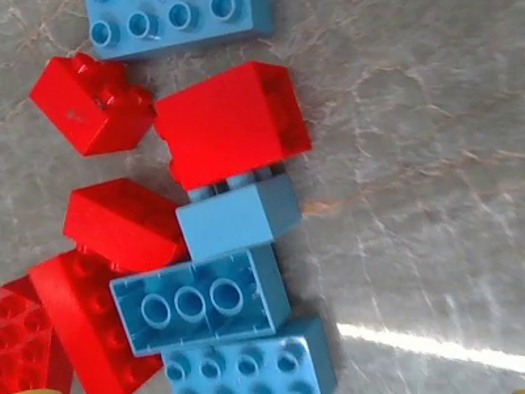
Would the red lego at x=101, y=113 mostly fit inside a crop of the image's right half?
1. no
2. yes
1
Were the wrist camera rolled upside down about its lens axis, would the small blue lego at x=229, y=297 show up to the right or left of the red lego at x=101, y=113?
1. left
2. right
1
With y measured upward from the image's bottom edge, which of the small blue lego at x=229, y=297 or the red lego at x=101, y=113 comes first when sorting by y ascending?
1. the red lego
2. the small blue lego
2
